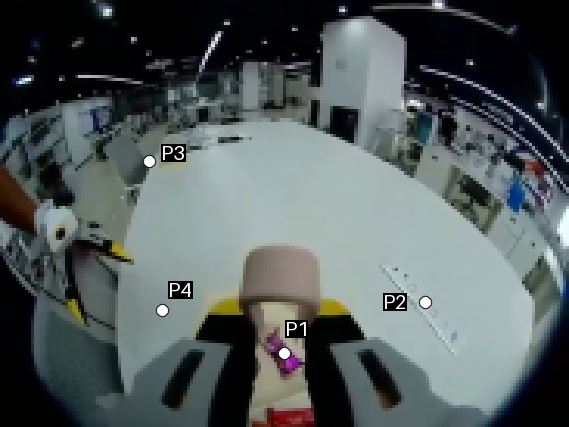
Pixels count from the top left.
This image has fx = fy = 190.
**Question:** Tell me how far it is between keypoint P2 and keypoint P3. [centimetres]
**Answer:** 199.3

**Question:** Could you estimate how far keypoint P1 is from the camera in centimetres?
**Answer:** 21.9

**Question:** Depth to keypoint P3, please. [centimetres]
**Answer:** 137.0

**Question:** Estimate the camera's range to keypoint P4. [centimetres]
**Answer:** 26.9

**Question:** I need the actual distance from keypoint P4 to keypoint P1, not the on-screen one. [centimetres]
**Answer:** 23.6

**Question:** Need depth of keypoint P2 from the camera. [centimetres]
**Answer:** 28.5

